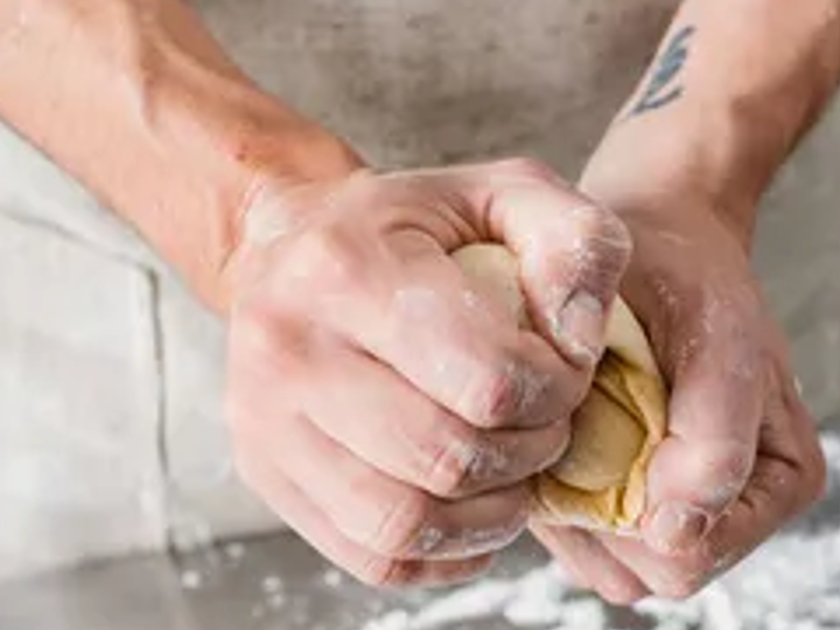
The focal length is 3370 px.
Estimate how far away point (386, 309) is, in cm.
82.8
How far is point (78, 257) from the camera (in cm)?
109.1
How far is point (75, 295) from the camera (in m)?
1.099
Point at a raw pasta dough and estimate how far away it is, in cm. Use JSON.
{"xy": [596, 418], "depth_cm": 87.2}
